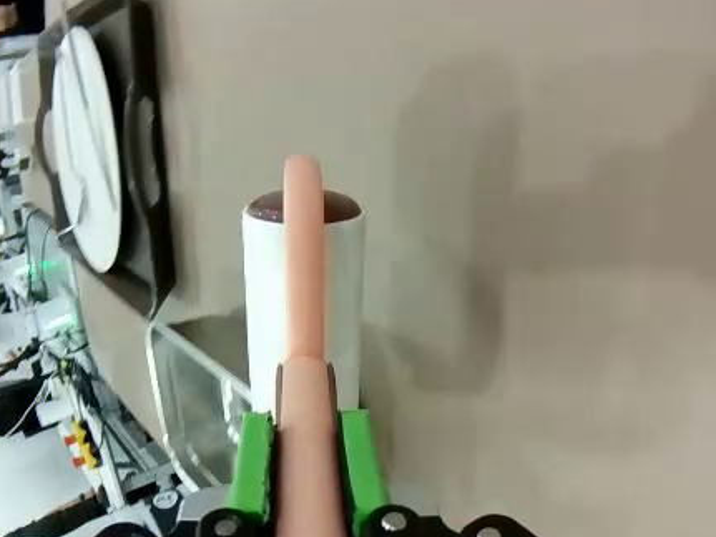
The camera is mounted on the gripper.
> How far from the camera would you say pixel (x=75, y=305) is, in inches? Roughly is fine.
About 67 inches.
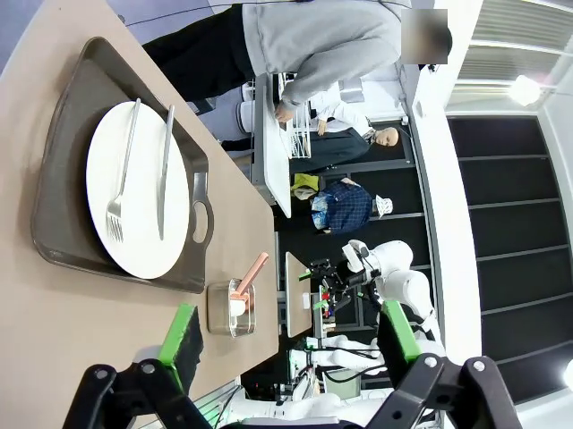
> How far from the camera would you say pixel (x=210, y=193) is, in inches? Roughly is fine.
About 29 inches.
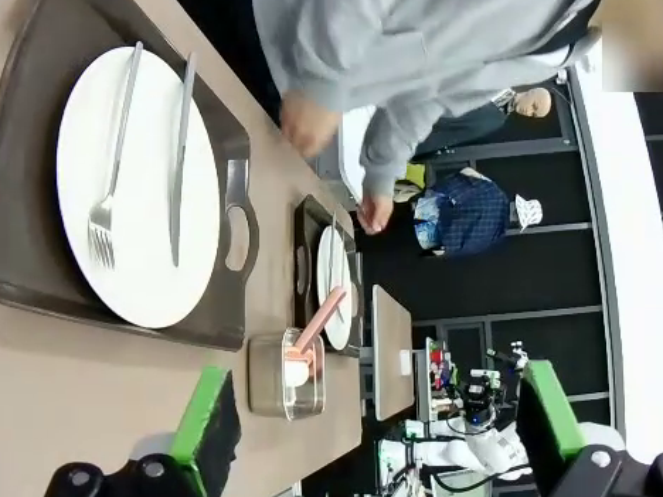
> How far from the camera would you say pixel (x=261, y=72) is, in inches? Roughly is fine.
About 32 inches.
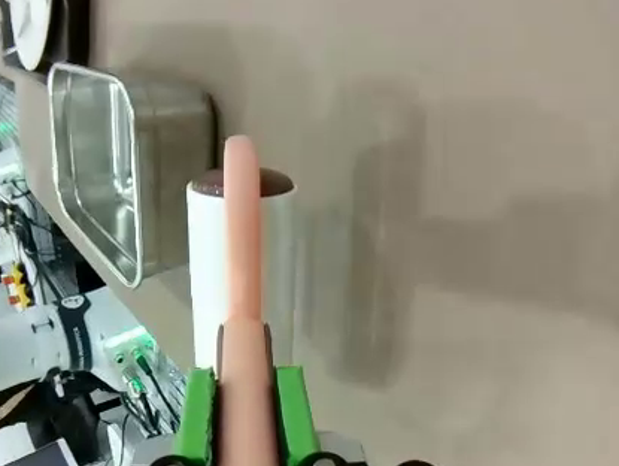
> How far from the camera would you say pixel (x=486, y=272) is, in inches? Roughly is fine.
About 7 inches.
